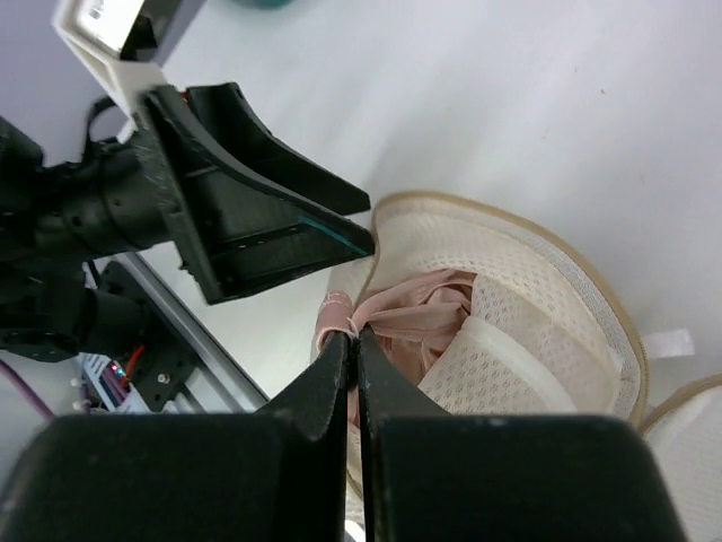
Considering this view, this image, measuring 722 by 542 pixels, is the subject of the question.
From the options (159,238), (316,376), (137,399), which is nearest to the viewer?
(316,376)

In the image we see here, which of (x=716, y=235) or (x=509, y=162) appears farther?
(x=509, y=162)

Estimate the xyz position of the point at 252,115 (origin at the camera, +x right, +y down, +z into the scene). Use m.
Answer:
(-0.068, -0.100, 0.280)

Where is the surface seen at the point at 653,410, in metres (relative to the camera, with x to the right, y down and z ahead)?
(0.170, 0.080, 0.252)

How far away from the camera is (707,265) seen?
0.849 ft

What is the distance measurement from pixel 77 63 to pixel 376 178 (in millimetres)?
481

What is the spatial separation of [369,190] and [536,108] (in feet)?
0.481

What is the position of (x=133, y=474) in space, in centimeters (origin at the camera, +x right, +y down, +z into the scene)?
(-1.6, 1.5, 3.2)

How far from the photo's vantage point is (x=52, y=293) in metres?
0.358

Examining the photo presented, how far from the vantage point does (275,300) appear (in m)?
0.402

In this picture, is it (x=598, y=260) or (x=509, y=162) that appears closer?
(x=598, y=260)

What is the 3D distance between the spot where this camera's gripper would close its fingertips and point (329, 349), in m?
0.030

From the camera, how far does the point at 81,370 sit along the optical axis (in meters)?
0.502

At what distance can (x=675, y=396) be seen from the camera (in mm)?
249

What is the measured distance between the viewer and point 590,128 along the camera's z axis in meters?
0.313

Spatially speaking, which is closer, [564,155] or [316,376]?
[316,376]

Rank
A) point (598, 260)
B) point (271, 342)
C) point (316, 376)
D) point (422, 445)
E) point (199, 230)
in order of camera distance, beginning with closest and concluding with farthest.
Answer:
point (422, 445) < point (316, 376) < point (199, 230) < point (598, 260) < point (271, 342)

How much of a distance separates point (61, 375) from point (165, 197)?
1.455ft

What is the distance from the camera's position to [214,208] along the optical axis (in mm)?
202

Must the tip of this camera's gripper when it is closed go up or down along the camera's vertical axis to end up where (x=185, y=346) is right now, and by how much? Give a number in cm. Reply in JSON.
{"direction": "down", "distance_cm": 5.1}

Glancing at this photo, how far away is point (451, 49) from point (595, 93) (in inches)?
5.21

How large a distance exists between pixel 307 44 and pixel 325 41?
0.024 metres

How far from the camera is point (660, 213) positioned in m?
0.278

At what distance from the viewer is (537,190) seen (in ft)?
1.045

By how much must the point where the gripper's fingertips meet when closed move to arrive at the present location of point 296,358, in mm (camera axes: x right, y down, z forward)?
(-51, 52, 225)

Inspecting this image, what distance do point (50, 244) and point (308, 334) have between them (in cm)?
19.7

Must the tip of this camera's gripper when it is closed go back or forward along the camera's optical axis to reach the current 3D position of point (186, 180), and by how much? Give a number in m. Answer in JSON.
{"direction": "forward", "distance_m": 0.046}
